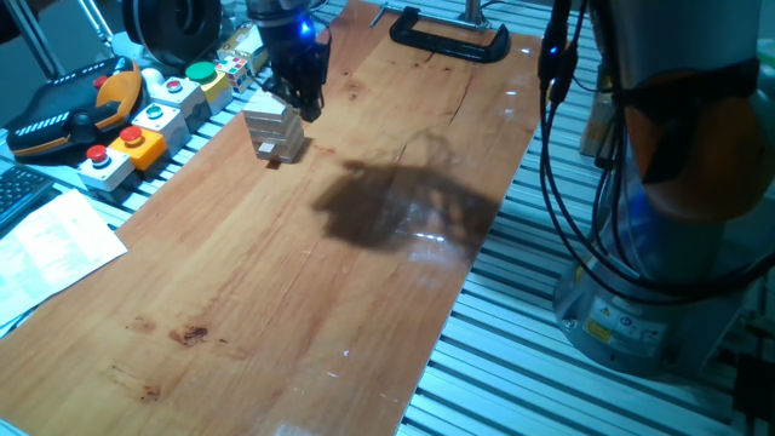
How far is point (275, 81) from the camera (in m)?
0.784
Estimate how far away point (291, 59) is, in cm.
78.6
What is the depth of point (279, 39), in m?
0.745
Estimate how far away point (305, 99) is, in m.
0.837
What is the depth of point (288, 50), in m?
0.757
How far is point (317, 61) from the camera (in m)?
0.848
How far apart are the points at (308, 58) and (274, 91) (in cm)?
7.1
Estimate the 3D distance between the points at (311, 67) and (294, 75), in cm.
3.1
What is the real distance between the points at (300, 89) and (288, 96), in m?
0.024
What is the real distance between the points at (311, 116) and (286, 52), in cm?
12.7
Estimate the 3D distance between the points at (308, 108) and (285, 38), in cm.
13.2
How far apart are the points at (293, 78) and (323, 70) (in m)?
0.064
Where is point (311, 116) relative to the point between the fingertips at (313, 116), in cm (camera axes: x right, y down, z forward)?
0.1, 0.3, -1.8
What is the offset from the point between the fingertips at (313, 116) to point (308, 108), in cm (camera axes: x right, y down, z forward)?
-0.4, -0.8, -2.8
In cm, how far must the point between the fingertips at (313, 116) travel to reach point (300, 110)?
3.0
